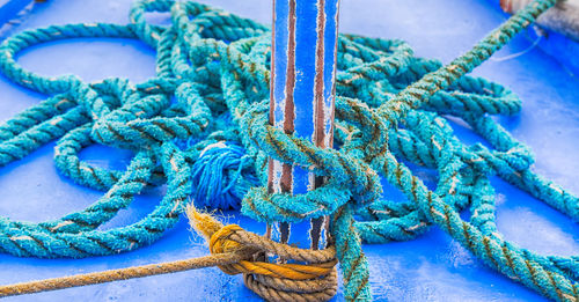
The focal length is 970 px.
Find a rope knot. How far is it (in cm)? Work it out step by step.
Pixel: (265, 271)
Endpoints: (190, 222), (335, 291)
Span in the image = sqrt((335 - 190)^2 + (291 - 222)^2) = 161 px
Real span ≈ 24.0 cm
Depth = focal length * real span / span in the image = 970 * 24.0 / 161 = 144.6 cm
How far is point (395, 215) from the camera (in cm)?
174.1
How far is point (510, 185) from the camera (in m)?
1.894
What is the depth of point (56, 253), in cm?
161.9
